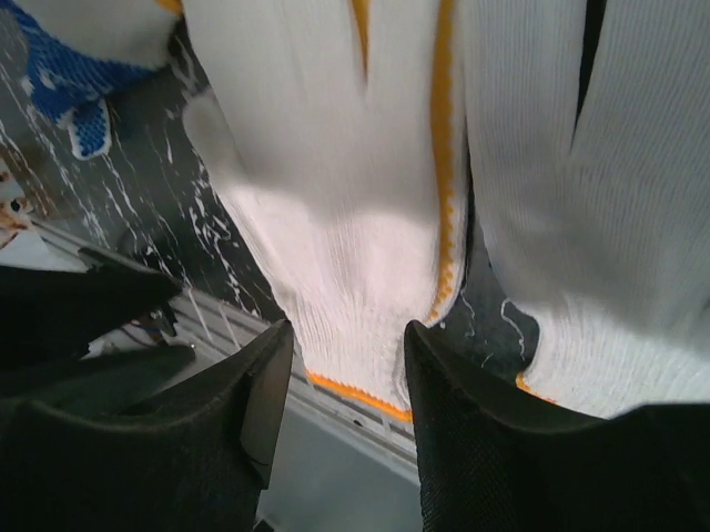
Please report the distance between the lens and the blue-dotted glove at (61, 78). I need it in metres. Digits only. 0.218
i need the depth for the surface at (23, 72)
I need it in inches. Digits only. 14.6
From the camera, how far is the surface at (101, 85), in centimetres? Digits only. 22.9
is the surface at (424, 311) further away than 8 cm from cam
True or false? True
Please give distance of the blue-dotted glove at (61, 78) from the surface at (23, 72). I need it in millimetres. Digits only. 217
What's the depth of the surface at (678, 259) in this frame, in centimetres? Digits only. 11.6
